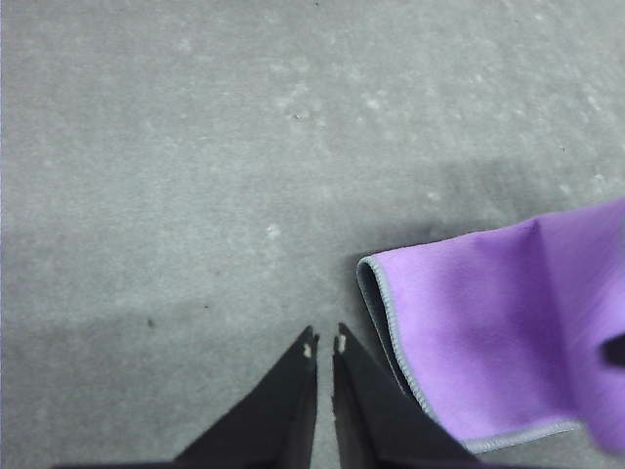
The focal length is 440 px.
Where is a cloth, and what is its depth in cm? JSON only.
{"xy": [495, 319], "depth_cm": 26.2}
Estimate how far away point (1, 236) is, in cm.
22.6
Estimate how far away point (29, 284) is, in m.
0.220
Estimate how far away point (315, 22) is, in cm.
37.8
